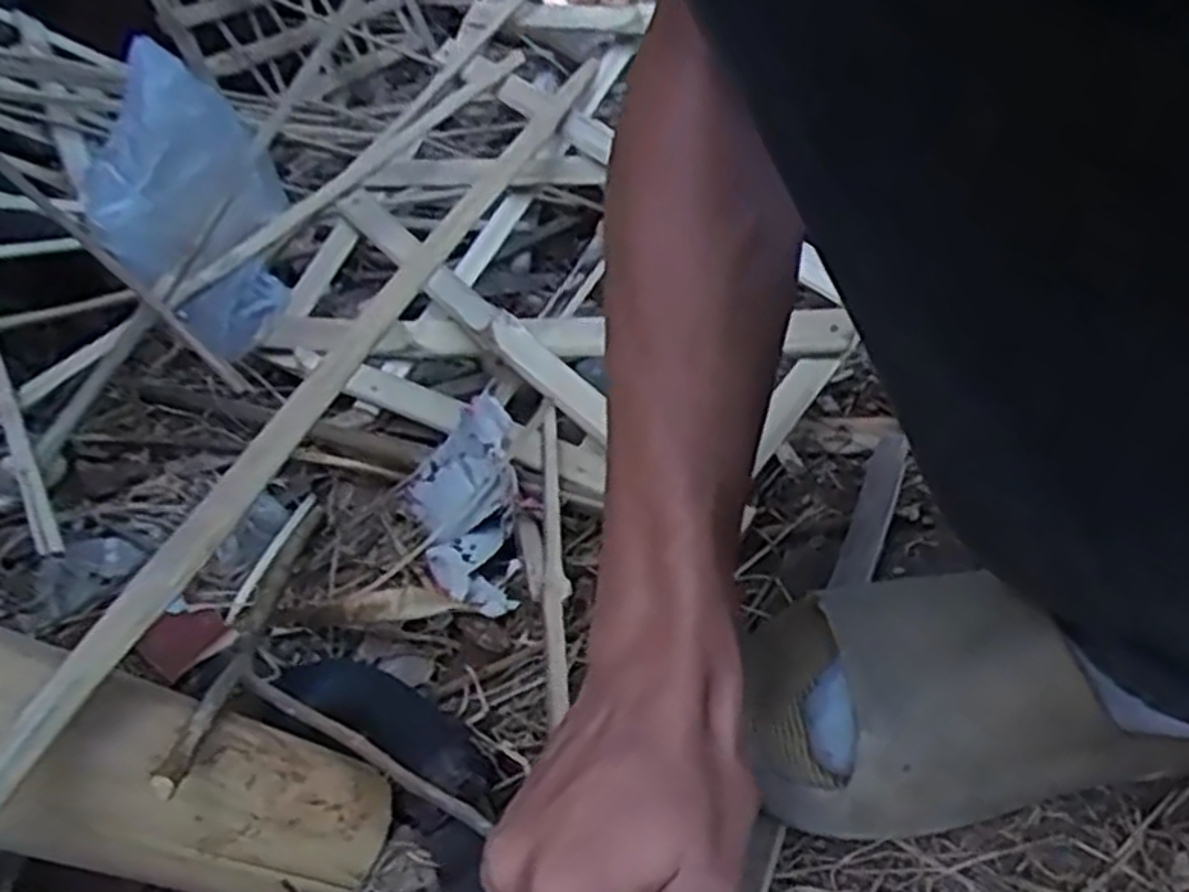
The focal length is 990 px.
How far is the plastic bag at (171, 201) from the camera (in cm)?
74.0
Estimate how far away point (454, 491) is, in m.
0.576
